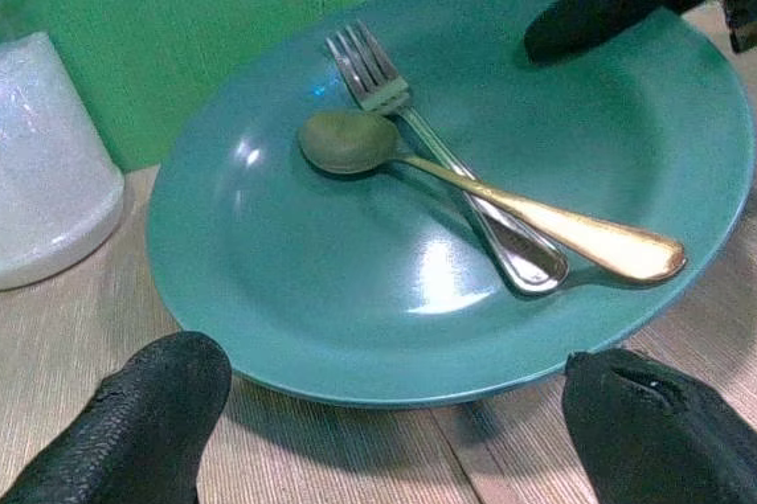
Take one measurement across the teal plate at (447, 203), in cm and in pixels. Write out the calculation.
Real span ≈ 22.1 cm
Endpoints: (151, 203), (741, 203)
Span in the image = 741 - 151 = 590 px
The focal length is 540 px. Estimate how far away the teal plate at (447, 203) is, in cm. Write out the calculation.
Distance = focal length · real span / span in the image = 540 · 22.1 / 590 = 20.2 cm
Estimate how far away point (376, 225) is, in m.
0.229
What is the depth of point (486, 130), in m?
0.245
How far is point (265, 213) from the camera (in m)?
0.248
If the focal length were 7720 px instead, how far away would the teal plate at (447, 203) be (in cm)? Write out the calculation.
Distance = focal length · real span / span in the image = 7720 · 22.1 / 590 = 289.2 cm
